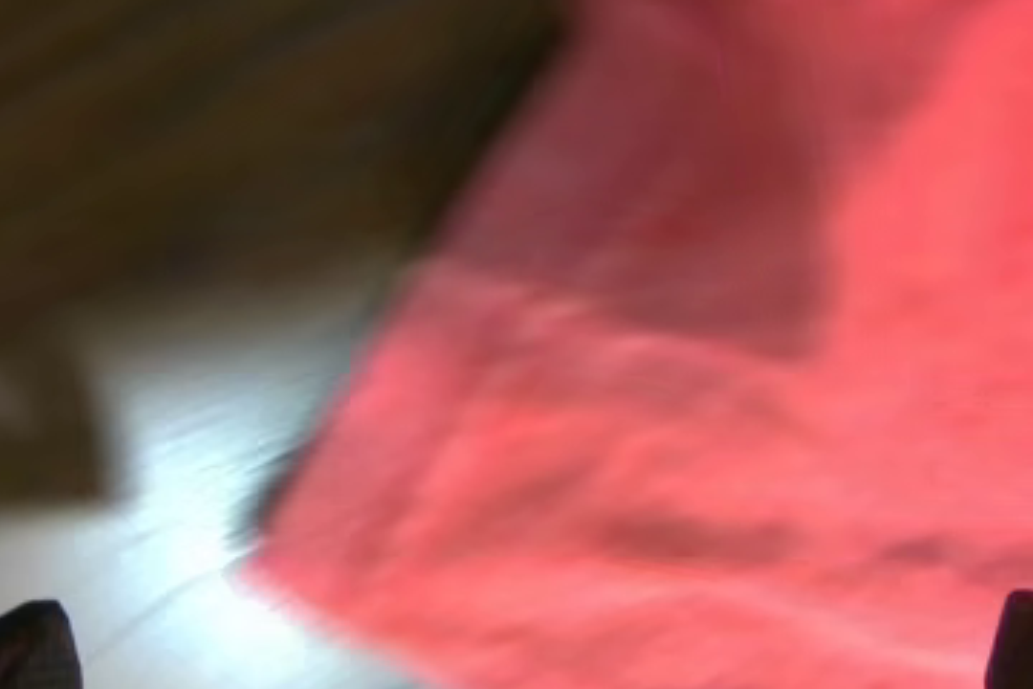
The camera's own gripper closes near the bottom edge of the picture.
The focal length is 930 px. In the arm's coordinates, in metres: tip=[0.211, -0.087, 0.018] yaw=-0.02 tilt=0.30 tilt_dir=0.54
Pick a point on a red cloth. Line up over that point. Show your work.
Red cloth: pixel (925, 308)
Going straight down, the gripper lands at: (467, 540)
Error right in the picture ≈ 0.066 m
Error up in the picture ≈ 0.027 m
Picture right, in the arm's axes = (cos(yaw), sin(yaw)) = (cos(-0.02), sin(-0.02)) = (1.000, -0.020)
Picture up, in the arm's axes = (-sin(yaw), cos(yaw)) = (0.020, 1.000)
Move = error right × picture right + error up × picture up = 0.066 × (1.000, -0.020) + 0.027 × (0.020, 1.000) = (0.067, 0.026) m
New position = tip + move = (0.211, -0.087) + (0.067, 0.026) = (0.278, -0.061) m
Length of the move = √(0.067² + 0.026²) = 0.072 m
Lined up to begin with (within 0.02 m)? 0.072 ≥ 0.02, so no
